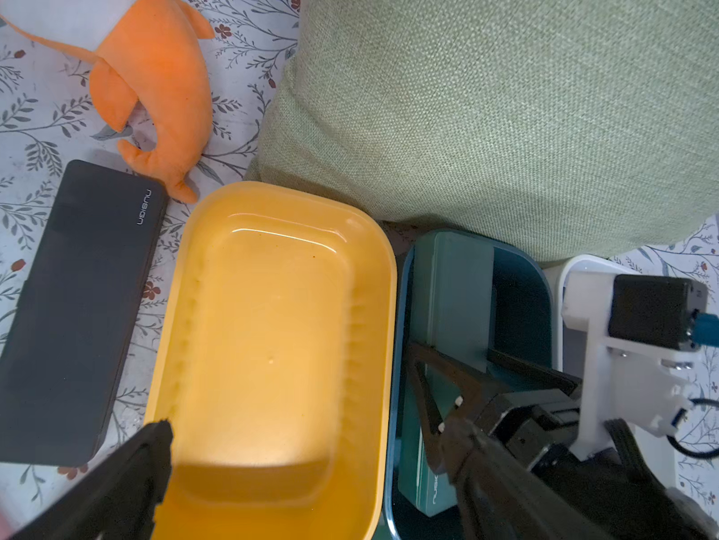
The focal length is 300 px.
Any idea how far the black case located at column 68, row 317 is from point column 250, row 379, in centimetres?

13.9 cm

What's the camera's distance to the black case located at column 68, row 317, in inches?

7.4 in

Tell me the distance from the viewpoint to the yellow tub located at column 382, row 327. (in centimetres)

24.2 cm

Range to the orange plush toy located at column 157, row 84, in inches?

7.9 in

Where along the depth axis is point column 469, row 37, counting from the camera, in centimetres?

15.0 cm

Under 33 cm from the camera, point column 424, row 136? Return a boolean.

true

